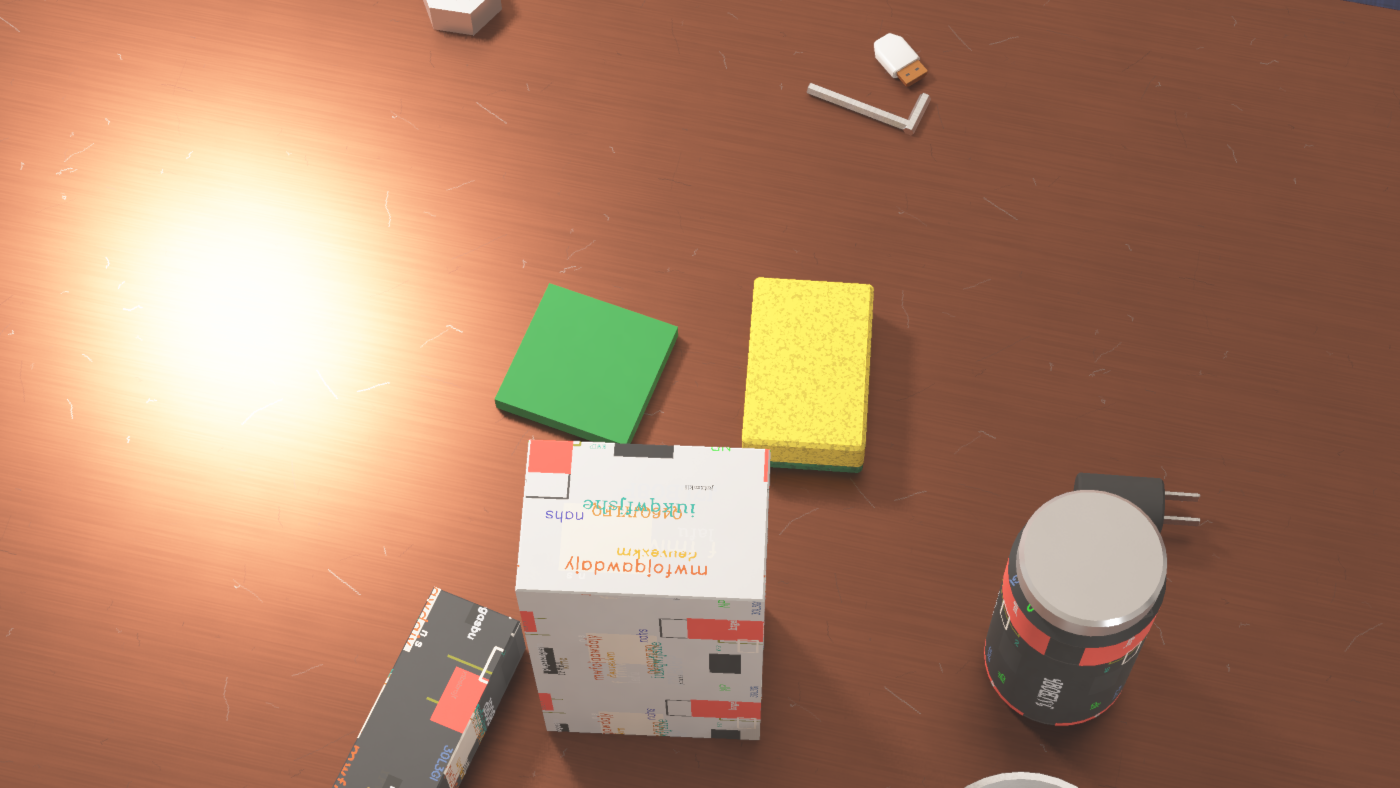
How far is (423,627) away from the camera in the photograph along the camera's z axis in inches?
42.23

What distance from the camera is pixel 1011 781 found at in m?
0.999

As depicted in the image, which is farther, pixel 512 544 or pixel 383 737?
pixel 512 544

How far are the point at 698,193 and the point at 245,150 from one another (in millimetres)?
238

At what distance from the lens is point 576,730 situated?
108.6 centimetres

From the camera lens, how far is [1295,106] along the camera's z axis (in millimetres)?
1234

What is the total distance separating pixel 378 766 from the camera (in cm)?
104.4

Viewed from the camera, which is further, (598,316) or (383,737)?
(598,316)

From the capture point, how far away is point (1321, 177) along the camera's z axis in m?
1.215

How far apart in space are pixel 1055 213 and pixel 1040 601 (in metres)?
0.294

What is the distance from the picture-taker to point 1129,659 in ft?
3.359

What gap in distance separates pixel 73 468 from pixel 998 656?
0.458 m

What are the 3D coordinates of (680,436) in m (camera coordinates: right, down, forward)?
(-0.010, 0.021, 1.155)

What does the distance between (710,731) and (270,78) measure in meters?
0.433

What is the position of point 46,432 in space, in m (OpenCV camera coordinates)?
(-0.322, 0.019, 1.160)

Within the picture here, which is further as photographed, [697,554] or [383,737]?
[383,737]

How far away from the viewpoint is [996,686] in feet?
3.559
